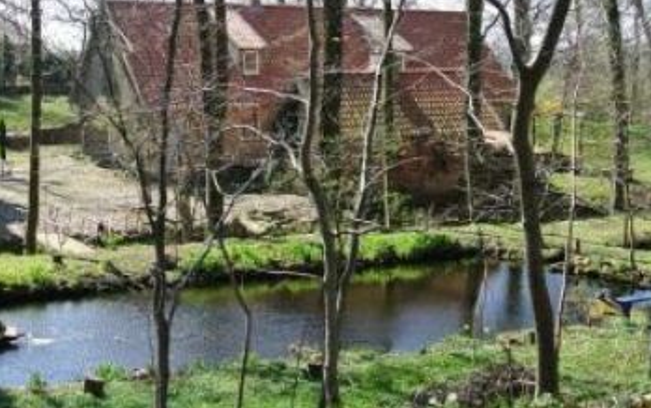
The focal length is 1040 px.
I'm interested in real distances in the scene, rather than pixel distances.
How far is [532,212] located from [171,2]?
4065 mm

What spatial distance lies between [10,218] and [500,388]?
1616 centimetres

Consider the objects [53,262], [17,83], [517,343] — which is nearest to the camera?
[517,343]

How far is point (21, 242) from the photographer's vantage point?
20187 mm

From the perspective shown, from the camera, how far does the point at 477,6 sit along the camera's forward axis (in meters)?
17.2

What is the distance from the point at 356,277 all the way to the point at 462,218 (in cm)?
553

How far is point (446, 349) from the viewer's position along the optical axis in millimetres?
13134

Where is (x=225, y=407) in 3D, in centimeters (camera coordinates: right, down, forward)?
(-97, 197, 1017)

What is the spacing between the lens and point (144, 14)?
950 centimetres

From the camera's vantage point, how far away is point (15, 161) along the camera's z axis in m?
32.7

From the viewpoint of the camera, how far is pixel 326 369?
781 cm

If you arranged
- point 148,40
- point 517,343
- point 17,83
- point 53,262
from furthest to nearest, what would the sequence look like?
1. point 17,83
2. point 53,262
3. point 517,343
4. point 148,40

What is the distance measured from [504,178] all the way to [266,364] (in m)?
13.4

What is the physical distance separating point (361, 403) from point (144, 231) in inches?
454

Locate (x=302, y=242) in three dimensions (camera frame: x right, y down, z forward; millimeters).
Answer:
(-434, 706, 19272)

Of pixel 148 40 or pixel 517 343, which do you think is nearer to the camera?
pixel 148 40

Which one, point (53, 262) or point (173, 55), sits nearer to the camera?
point (173, 55)

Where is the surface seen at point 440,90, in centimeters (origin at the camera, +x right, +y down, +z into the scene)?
(311, -307, 2799)

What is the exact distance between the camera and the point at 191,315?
1551 centimetres

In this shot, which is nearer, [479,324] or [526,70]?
[526,70]

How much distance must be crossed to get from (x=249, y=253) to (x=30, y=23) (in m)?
10.1

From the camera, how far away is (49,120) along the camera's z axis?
3897cm

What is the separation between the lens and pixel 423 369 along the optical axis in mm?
11885
